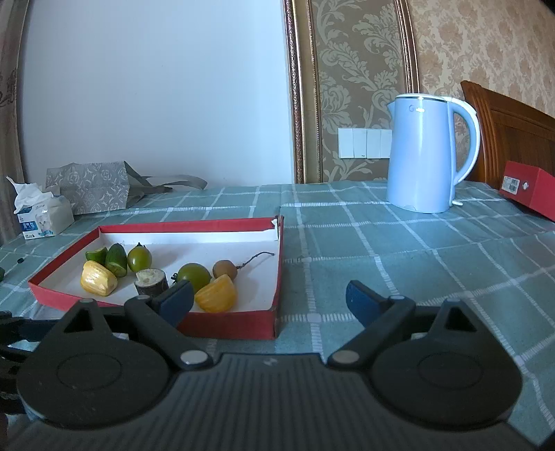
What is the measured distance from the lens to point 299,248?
0.35 meters

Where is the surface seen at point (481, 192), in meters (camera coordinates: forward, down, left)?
(0.538, -0.076, -0.592)

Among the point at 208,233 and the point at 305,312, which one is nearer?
the point at 305,312

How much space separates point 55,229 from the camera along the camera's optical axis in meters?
0.44

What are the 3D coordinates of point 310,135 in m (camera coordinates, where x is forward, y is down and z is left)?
(0.698, -0.240, -0.116)

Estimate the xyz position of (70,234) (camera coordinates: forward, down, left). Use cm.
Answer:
(44.5, 3.1, 43.6)

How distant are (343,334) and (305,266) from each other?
119 mm

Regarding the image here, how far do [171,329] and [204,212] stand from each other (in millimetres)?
455

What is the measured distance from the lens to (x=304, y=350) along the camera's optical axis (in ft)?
0.62

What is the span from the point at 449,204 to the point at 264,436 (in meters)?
0.56

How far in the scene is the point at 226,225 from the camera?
1.215 feet

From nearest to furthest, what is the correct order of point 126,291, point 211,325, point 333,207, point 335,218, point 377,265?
point 211,325
point 126,291
point 377,265
point 335,218
point 333,207

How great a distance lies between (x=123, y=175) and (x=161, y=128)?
31.8 centimetres

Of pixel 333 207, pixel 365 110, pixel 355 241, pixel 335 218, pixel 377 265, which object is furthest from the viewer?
pixel 365 110

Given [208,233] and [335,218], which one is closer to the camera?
[208,233]

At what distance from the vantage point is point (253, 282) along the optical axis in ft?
0.92

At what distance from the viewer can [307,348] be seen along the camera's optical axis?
0.19 meters

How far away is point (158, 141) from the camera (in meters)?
0.80

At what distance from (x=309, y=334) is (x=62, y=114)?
1.17 m

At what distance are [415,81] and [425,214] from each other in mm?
484

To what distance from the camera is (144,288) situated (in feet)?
0.73

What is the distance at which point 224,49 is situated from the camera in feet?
2.28

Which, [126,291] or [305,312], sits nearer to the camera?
[305,312]
